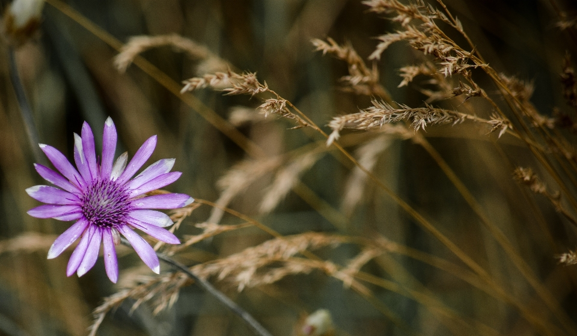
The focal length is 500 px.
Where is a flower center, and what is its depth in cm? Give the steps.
Location: (105, 204)
Opposite edges: (88, 186), (124, 222)
Span in the image = √((124 - 88)² + (222 - 186)²) = 51 px
Actual span ≈ 1.2 cm
Distance = focal length × actual span / span in the image = 500 × 1.2 / 51 = 11.8 cm
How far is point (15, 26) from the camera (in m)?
0.15
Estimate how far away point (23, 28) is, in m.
0.15
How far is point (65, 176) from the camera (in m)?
0.11
